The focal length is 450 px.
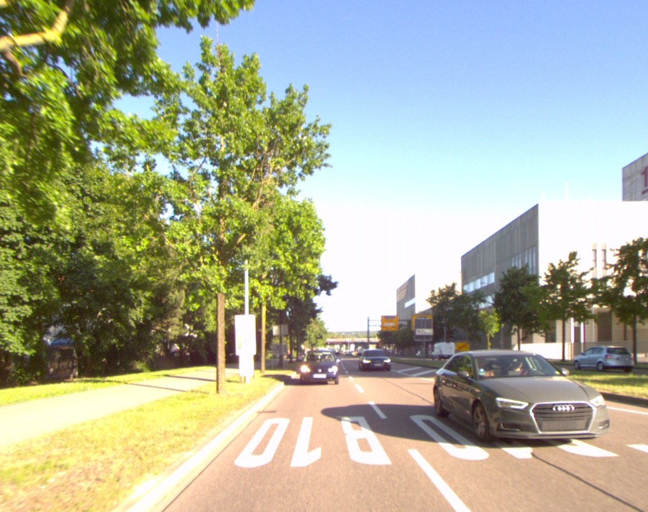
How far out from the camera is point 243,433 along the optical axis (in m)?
8.42

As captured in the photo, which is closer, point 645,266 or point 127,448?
point 127,448

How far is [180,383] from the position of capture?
18.5 metres

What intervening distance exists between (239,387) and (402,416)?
29.1ft

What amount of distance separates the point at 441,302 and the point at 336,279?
52.3 meters

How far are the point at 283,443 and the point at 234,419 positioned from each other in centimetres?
224

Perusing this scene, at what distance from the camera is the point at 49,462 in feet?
19.1

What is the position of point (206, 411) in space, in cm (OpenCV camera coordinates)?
(-291, 379, 1059)

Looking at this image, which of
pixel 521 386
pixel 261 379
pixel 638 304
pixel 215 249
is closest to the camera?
pixel 521 386

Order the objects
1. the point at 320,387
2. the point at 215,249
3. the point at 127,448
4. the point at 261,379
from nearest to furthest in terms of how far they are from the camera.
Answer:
the point at 127,448
the point at 215,249
the point at 320,387
the point at 261,379

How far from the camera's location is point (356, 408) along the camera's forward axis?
38.2ft

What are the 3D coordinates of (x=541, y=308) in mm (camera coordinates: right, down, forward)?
(21748, 5393, 45503)

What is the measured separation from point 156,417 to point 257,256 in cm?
564

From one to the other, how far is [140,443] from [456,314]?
77109mm

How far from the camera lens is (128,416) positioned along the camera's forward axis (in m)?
9.80

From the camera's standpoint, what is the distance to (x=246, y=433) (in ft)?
27.7

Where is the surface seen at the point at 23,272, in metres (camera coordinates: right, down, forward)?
(-10.50, 0.62, 15.92)

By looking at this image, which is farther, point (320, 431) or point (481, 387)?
point (320, 431)

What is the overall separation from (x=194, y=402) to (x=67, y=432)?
4.39 m

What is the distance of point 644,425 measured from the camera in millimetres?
8236

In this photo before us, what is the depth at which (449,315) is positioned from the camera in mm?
79012

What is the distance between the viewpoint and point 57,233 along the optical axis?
267 inches

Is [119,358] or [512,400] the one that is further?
[119,358]
